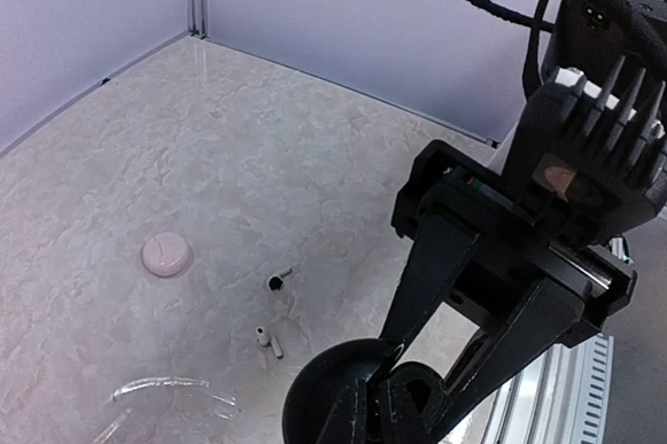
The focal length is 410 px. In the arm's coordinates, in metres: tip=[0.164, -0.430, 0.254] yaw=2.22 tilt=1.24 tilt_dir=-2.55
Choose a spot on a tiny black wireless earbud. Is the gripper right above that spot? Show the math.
Tiny black wireless earbud: at (280, 280)
Where the gripper would land: below the image
Gap right in the image ≈ -0.047 m
Gap up in the image ≈ 0.184 m
Image right, in the arm's axes = (cos(yaw), sin(yaw)) = (cos(2.22), sin(2.22)) = (-0.605, 0.797)
Image up, in the arm's axes = (-sin(yaw), cos(yaw)) = (-0.797, -0.605)
Move = gap right × image right + gap up × image up = -0.047 × (-0.605, 0.797) + 0.184 × (-0.797, -0.605) = (-0.118, -0.149) m
New position = tip + move = (0.164, -0.430) + (-0.118, -0.149) = (0.046, -0.579) m
Length of the move = √((-0.118)² + (-0.149)²) = 0.190 m
Lined up (within 0.02 m)? 0.190 ≥ 0.02, so no
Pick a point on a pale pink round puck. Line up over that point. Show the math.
Pale pink round puck: at (167, 255)
Where the gripper would land: below the image
Gap right in the image ≈ -0.164 m
Gap up in the image ≈ 0.188 m
Image right, in the arm's axes = (cos(yaw), sin(yaw)) = (cos(2.22), sin(2.22)) = (-0.605, 0.797)
Image up, in the arm's axes = (-sin(yaw), cos(yaw)) = (-0.797, -0.605)
Move = gap right × image right + gap up × image up = -0.164 × (-0.605, 0.797) + 0.188 × (-0.797, -0.605) = (-0.051, -0.244) m
New position = tip + move = (0.164, -0.430) + (-0.051, -0.244) = (0.113, -0.674) m
Length of the move = √((-0.051)² + (-0.244)²) = 0.249 m
Already lined up (within 0.02 m)? 0.249 ≥ 0.02, so no
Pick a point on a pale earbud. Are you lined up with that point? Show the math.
Pale earbud: at (266, 337)
Where the gripper would land: below the image
Gap right in the image ≈ -0.053 m
Gap up in the image ≈ 0.123 m
Image right, in the arm's axes = (cos(yaw), sin(yaw)) = (cos(2.22), sin(2.22)) = (-0.605, 0.797)
Image up, in the arm's axes = (-sin(yaw), cos(yaw)) = (-0.797, -0.605)
Move = gap right × image right + gap up × image up = -0.053 × (-0.605, 0.797) + 0.123 × (-0.797, -0.605) = (-0.066, -0.117) m
New position = tip + move = (0.164, -0.430) + (-0.066, -0.117) = (0.098, -0.547) m
Length of the move = √((-0.066)² + (-0.117)²) = 0.134 m
Lined up (within 0.02 m)? 0.134 ≥ 0.02, so no
